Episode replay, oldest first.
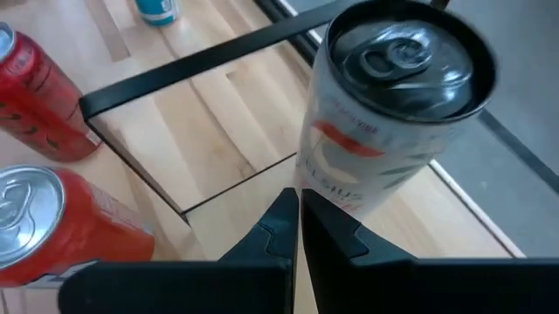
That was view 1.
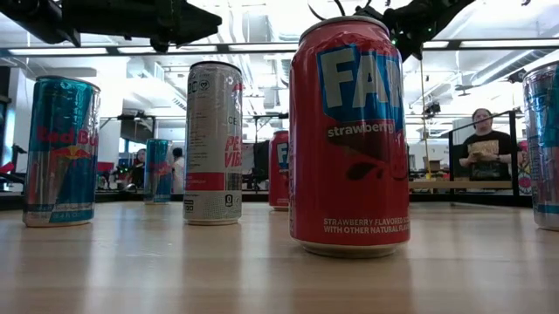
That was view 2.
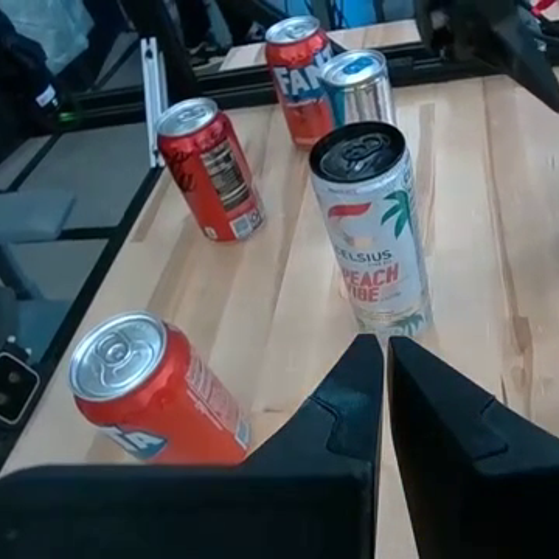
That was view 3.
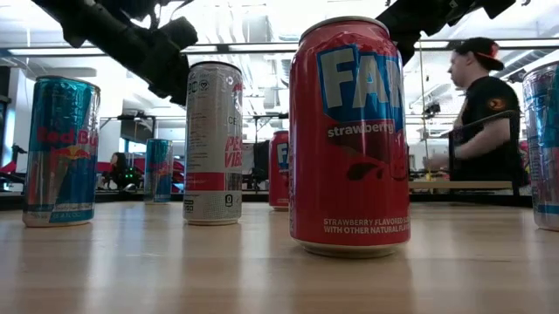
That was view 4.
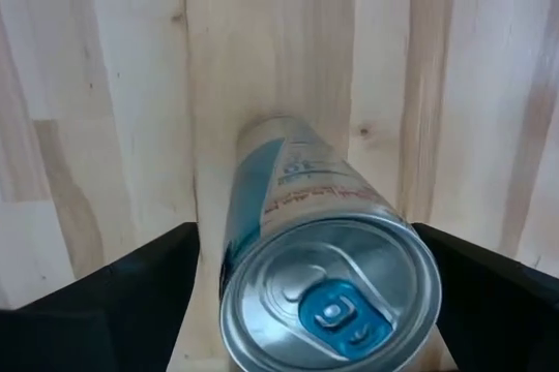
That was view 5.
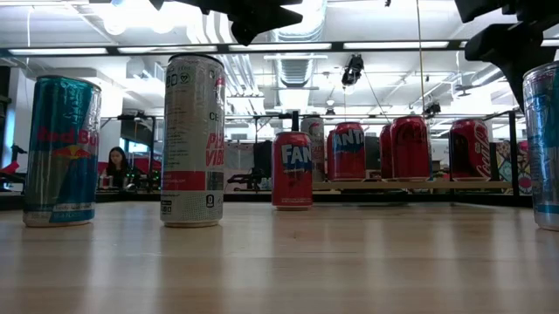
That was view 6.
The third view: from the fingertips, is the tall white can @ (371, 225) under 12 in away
Yes.
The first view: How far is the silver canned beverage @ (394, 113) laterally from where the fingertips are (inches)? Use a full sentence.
The sideways correction needed to align the end effector with the silver canned beverage @ (394, 113) is 1.2 in right.
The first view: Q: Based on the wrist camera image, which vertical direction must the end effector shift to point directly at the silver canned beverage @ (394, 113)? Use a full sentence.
For the jaws to point directly at the silver canned beverage @ (394, 113), the camera frame direction is up.
